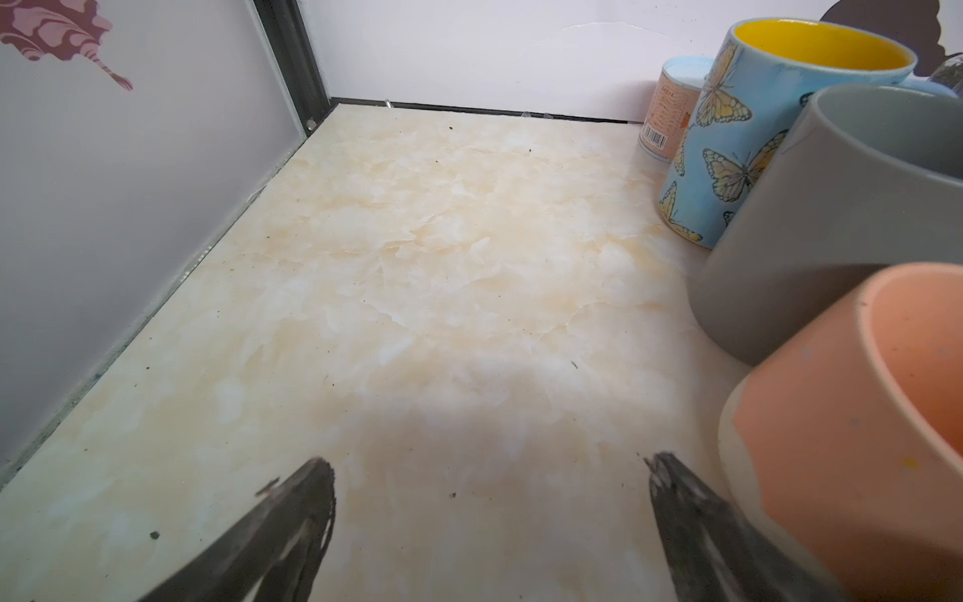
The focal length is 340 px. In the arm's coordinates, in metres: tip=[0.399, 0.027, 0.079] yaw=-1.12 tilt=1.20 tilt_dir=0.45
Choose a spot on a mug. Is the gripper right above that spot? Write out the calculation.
Mug: pixel (797, 44)
Spot straight below the gripper: (483, 527)
Gap right in the image ~ 0.192 m
Gap up in the image ~ 0.213 m
Image right, in the arm's axes = (cos(yaw), sin(yaw)) = (cos(-1.12), sin(-1.12)) = (0.436, -0.900)
Image up, in the arm's axes = (-sin(yaw), cos(yaw)) = (0.900, 0.436)
Move = gap right * image right + gap up * image up = 0.192 * (0.436, -0.900) + 0.213 * (0.900, 0.436) = (0.275, -0.080) m
Target = tip + move = (0.399, 0.027) + (0.275, -0.080) = (0.674, -0.053) m
Distance to move = sqrt(0.275**2 + (-0.080)**2) = 0.286 m
Lined up (within 0.02 m)? 0.286 >= 0.02, so no
